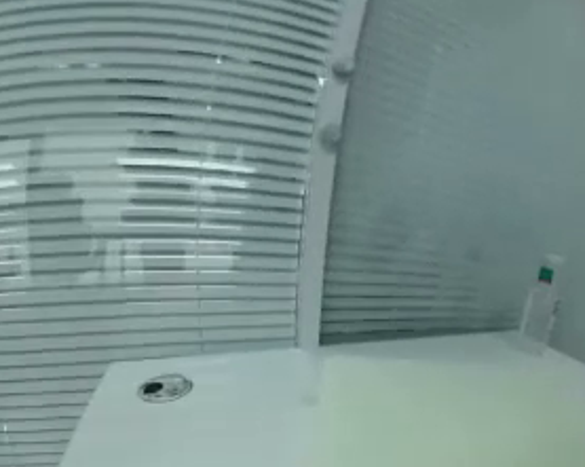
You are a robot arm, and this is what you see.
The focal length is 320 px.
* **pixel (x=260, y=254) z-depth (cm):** 52
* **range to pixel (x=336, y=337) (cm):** 55
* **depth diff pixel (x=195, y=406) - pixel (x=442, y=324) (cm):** -25
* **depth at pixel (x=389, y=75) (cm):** 53
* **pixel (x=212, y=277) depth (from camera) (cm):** 51
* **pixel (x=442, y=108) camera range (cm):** 55
